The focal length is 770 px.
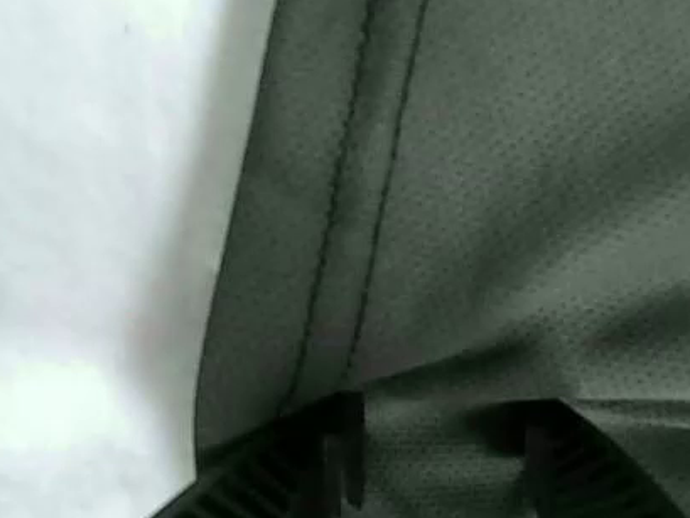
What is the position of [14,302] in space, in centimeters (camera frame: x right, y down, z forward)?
(-6.1, 0.8, 14.4)

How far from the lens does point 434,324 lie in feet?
0.401

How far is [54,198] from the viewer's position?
137mm

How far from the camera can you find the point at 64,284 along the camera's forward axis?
0.468 ft

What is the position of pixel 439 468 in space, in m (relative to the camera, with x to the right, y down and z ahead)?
(0.016, 0.035, 0.127)

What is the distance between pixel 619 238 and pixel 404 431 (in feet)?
0.154

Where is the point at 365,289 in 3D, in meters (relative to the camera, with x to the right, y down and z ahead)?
(0.003, 0.005, 0.126)

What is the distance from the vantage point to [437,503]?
129 mm

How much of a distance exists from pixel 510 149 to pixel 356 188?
0.079 ft

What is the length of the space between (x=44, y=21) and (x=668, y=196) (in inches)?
3.99

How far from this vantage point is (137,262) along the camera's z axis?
14.1 centimetres

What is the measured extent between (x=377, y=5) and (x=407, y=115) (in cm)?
1.6

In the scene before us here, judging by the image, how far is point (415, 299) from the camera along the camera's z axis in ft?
0.405

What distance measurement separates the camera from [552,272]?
0.383ft

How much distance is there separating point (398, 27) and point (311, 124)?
2.0 centimetres

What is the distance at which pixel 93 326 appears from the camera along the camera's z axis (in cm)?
14.5

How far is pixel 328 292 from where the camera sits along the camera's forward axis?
4.97 inches
